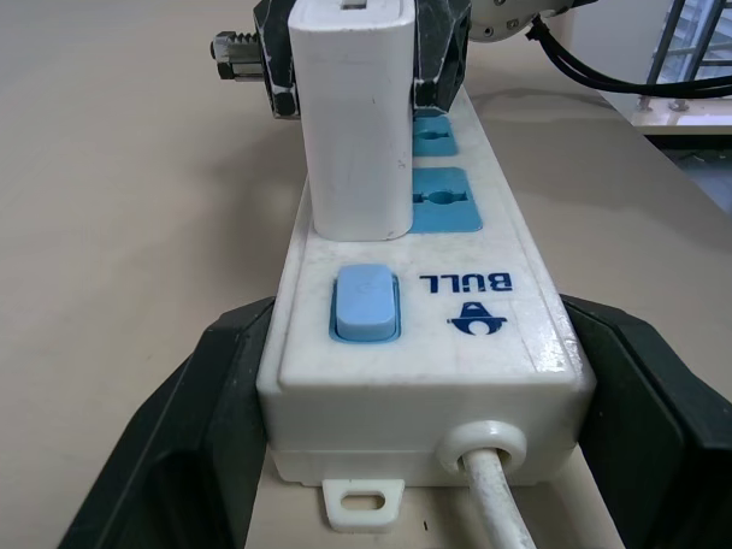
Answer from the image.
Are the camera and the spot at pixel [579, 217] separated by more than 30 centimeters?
Nope.
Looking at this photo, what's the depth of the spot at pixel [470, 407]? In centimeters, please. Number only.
8.2
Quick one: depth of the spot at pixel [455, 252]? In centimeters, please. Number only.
10.6
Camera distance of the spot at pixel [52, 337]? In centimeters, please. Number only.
13.4
